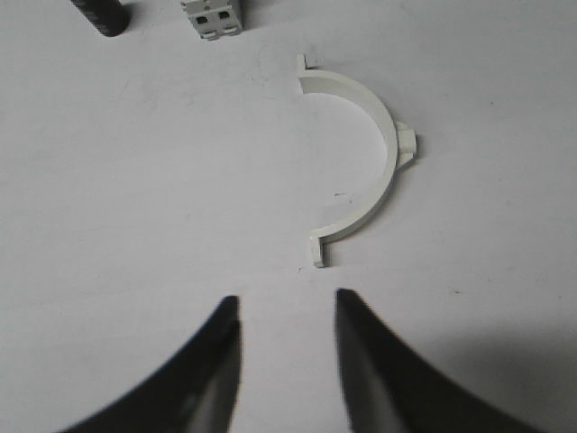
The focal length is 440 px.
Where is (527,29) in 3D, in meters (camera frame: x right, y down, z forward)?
(0.166, -0.121, 0.307)

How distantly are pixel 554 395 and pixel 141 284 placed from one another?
0.844ft

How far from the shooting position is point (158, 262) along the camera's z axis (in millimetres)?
310

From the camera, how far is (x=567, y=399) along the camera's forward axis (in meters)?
0.238

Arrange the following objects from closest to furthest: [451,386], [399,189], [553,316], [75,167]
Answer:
[451,386], [553,316], [399,189], [75,167]

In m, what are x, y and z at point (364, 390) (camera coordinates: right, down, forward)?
(0.015, 0.034, 0.083)

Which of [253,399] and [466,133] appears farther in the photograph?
[466,133]

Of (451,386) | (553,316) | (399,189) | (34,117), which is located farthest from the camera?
(34,117)

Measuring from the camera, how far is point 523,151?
282 mm

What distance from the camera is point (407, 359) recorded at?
3.20 inches

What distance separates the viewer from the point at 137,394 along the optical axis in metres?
0.072

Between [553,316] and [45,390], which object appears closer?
[553,316]

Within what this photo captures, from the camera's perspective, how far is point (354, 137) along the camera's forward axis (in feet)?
1.013

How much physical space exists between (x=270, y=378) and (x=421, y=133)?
0.186m

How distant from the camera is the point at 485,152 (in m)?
0.287

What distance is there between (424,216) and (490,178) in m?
0.048

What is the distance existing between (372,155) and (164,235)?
156 mm

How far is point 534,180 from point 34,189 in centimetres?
35.6

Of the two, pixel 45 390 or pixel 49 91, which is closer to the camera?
pixel 45 390

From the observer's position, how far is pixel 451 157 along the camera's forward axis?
0.291m

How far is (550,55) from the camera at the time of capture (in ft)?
0.978

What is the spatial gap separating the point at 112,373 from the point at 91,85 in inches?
8.93

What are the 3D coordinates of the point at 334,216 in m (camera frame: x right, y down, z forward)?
(0.032, 0.007, 0.295)
